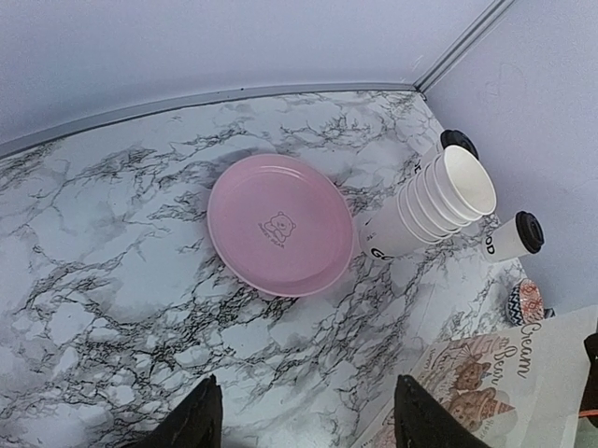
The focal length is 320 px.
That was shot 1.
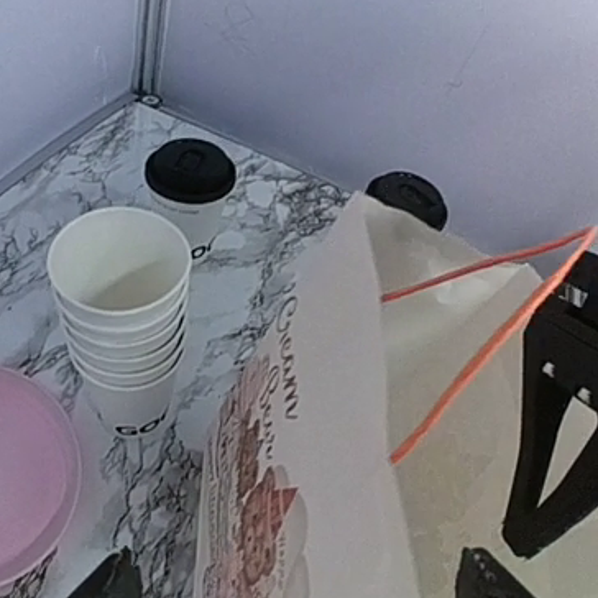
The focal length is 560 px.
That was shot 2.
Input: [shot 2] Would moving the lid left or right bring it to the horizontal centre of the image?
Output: right
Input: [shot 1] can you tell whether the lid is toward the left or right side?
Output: right
